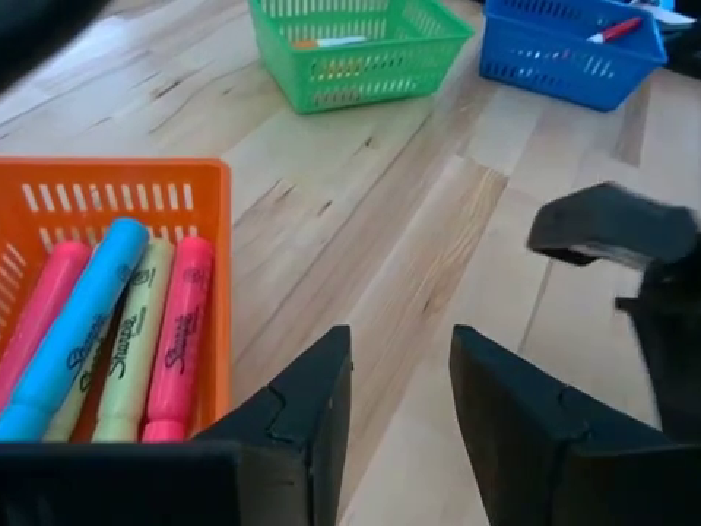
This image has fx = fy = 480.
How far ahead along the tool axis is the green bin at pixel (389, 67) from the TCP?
That'd be 11 inches.
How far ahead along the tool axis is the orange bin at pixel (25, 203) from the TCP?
That'd be 5 inches.
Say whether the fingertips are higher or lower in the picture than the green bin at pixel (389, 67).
The fingertips are lower in the picture.
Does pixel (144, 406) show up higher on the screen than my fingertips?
No.
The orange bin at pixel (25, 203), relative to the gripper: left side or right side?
Pretty sure it's left.
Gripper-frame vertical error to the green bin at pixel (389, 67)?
Move 3 inches up.
